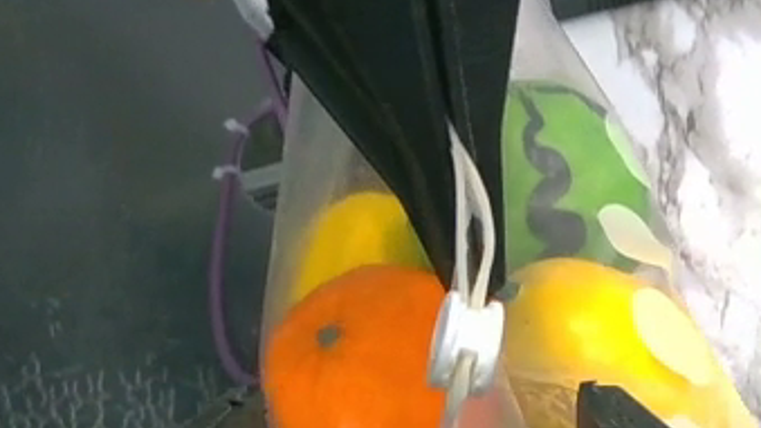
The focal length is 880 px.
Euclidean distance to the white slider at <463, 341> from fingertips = 3.7 centimeters
